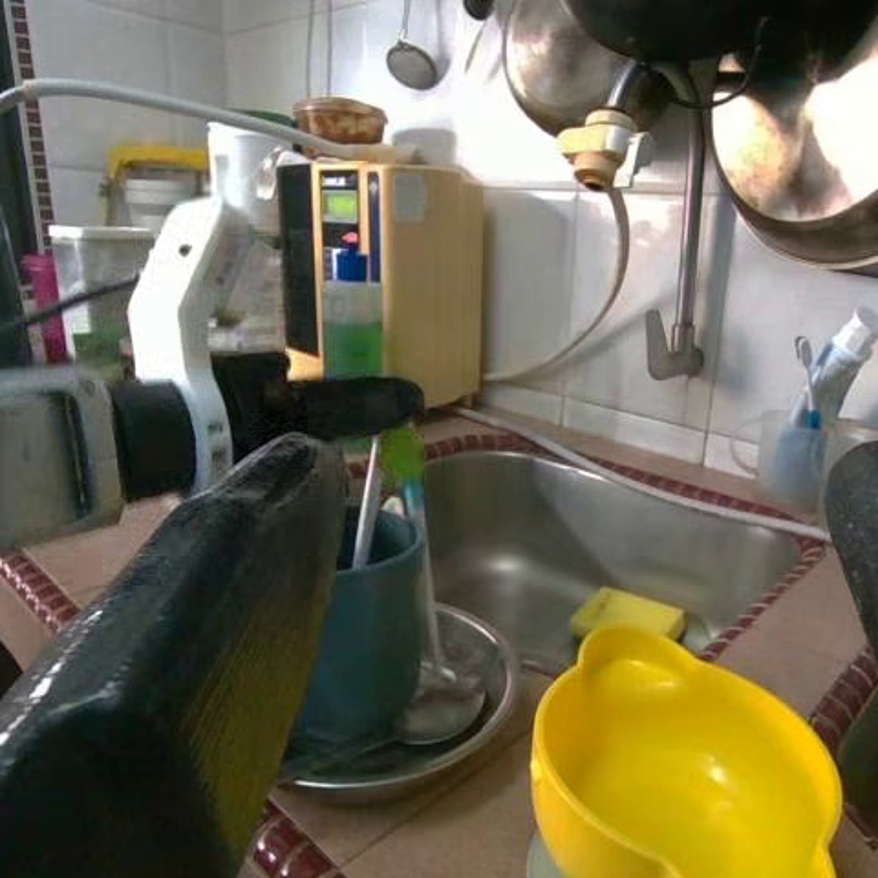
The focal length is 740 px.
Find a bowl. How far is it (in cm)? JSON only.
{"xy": [674, 769], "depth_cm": 30.1}
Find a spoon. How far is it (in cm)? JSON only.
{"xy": [414, 68], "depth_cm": 93.3}
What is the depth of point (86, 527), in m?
0.241
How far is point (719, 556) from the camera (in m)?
0.682
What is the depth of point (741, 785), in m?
0.286
